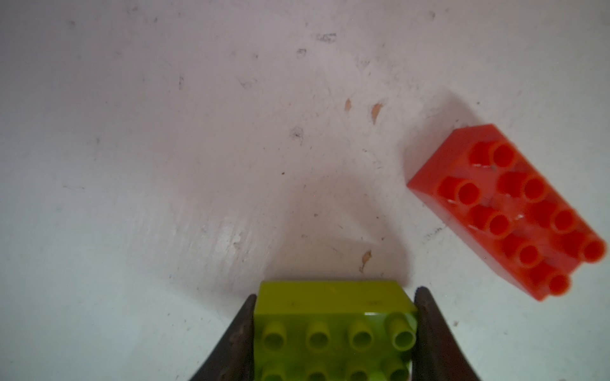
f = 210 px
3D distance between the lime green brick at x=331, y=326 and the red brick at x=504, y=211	7.6 centimetres.
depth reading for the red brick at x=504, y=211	8.0 centimetres.
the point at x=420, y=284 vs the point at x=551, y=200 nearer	The point at x=551, y=200.
